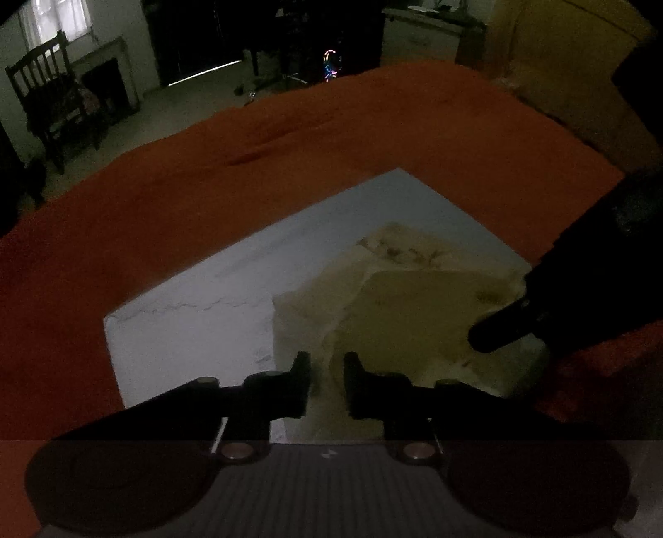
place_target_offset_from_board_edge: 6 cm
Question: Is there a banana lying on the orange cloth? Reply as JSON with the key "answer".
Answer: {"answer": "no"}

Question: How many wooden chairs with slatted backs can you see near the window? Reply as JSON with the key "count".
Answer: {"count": 1}

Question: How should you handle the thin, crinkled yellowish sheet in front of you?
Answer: Pinch it lightly by an edge and lift it slowly so it doesn't tear or crease further.

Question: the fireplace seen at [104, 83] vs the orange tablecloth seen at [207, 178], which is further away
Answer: the fireplace

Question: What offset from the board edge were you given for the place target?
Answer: The place target's offset from the board edge is 6 cm.

